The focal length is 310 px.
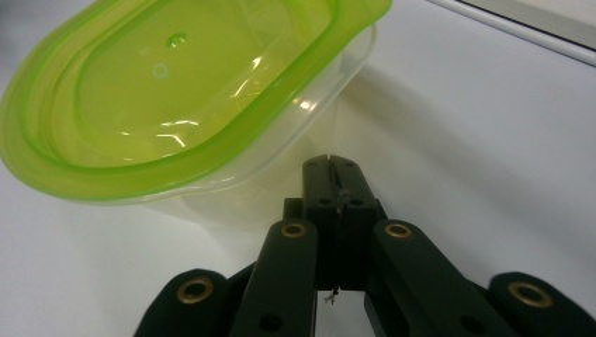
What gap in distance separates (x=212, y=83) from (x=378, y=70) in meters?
0.088

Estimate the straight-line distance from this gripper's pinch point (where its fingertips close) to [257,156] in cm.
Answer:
2.8

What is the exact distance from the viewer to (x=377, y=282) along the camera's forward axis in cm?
7.3

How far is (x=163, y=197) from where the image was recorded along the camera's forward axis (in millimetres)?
121

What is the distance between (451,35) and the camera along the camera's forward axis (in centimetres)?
15.3

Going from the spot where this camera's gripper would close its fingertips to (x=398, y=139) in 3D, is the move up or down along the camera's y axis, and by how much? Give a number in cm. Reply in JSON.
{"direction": "up", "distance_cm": 1.9}

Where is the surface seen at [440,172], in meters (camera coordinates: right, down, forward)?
(0.056, 0.002, 0.120)

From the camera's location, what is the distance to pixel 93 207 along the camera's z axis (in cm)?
13.5

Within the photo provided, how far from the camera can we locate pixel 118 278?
12.2 cm

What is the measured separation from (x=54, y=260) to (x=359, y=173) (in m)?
0.136

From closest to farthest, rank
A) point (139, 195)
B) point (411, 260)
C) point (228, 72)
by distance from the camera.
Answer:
1. point (411, 260)
2. point (139, 195)
3. point (228, 72)

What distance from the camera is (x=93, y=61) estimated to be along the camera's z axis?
189mm

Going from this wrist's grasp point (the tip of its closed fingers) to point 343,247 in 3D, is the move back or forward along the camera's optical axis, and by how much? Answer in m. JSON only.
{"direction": "back", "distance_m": 0.034}

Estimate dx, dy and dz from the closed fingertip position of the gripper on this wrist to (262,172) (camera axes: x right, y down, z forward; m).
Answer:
(-0.022, -0.005, 0.005)

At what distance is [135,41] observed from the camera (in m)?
0.193

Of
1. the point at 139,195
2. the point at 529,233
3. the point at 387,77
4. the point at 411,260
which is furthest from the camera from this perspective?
the point at 387,77

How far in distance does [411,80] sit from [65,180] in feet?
0.547

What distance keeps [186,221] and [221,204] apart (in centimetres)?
2.7

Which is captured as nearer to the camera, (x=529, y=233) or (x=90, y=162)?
(x=529, y=233)

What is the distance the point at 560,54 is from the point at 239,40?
0.159 metres

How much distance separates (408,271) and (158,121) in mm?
144

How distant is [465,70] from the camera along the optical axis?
0.141 meters

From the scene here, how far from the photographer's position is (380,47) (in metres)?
0.158

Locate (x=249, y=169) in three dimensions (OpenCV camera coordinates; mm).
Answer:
(-18, 0, 117)

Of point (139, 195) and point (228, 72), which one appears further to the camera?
point (228, 72)

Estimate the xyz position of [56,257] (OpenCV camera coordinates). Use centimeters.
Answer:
(-10.5, 3.9, 13.2)

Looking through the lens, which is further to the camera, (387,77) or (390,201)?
(387,77)
